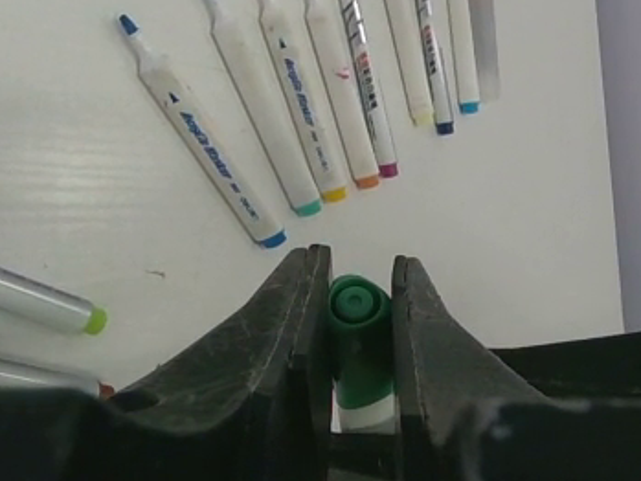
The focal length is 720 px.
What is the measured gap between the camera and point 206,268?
29.0 cm

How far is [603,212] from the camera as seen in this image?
711 millimetres

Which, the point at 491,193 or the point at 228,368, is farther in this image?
the point at 491,193

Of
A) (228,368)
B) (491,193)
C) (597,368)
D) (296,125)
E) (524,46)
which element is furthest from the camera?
(524,46)

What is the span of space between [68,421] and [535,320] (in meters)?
0.547

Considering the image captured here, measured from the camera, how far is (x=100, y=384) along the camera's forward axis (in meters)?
0.246

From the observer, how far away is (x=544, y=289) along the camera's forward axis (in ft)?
1.867

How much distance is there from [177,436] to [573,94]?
67.6cm

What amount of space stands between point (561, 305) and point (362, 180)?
0.307 meters

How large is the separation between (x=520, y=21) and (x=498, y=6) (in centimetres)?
4.2

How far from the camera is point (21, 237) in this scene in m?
0.231

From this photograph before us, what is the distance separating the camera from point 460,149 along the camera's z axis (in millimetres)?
465

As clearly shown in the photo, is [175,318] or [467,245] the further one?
[467,245]

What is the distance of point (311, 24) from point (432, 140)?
127 millimetres

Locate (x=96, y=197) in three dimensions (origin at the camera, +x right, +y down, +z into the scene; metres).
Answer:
(-0.076, -0.015, 0.251)

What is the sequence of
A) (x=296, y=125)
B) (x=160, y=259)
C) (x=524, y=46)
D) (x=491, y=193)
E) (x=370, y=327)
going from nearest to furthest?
(x=370, y=327) < (x=160, y=259) < (x=296, y=125) < (x=491, y=193) < (x=524, y=46)

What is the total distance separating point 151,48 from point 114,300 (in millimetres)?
92

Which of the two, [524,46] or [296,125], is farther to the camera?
[524,46]

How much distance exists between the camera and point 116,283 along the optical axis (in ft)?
0.844

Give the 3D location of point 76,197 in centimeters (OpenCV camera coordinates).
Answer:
(-8.1, -1.5, 24.6)

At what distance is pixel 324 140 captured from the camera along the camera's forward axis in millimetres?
337

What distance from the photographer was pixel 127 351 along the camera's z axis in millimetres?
260

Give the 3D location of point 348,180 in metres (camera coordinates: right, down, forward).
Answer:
(0.014, -0.031, 0.365)
